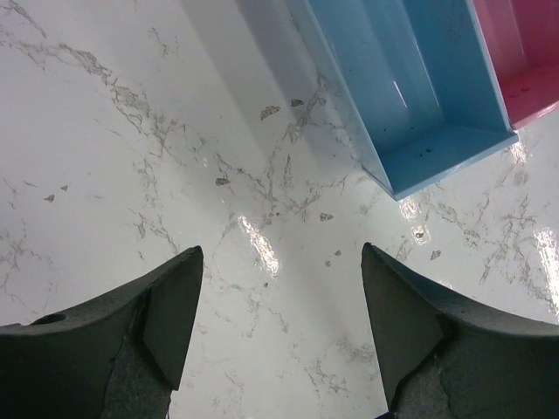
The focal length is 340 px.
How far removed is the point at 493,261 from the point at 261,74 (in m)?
0.253

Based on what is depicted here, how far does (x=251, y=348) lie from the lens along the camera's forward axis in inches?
11.87

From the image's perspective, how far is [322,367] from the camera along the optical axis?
31.5 centimetres

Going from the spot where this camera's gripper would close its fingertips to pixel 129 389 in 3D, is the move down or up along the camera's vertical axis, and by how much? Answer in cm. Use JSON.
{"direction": "down", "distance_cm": 2.3}

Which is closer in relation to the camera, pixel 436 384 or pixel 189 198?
pixel 436 384

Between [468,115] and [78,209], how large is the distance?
28.1 cm

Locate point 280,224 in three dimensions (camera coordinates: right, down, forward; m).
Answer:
(-0.003, 0.011, 0.272)

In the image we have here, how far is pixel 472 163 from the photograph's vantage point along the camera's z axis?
18.9 centimetres

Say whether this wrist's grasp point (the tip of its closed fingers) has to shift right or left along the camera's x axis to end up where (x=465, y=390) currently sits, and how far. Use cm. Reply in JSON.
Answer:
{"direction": "right", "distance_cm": 3.7}

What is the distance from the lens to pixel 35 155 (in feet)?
0.785

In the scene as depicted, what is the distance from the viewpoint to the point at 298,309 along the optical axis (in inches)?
11.62

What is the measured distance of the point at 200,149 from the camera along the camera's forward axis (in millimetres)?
250

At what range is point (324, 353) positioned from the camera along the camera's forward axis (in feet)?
1.020

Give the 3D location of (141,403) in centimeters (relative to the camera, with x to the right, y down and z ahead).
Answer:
(-3.6, 4.9, 8.6)

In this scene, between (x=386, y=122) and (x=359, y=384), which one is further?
(x=359, y=384)

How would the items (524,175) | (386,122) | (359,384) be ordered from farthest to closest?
(359,384)
(524,175)
(386,122)

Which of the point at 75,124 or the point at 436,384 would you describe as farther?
the point at 75,124

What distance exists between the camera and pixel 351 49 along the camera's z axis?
0.779 ft

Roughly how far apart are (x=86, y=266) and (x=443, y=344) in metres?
0.270

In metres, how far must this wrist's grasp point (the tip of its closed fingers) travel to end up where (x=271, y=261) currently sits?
0.133

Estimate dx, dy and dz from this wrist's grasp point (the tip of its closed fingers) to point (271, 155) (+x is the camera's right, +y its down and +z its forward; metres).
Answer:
(-0.008, -0.060, 0.107)

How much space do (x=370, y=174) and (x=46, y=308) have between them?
0.275 meters

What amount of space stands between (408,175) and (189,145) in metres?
0.151

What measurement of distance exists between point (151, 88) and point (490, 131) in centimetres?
22.0

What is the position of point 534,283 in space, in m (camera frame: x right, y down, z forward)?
(0.230, 0.067, 0.312)

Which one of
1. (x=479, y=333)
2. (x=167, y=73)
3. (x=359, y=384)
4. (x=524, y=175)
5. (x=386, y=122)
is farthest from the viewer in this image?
(x=359, y=384)

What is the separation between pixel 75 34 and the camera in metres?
0.221
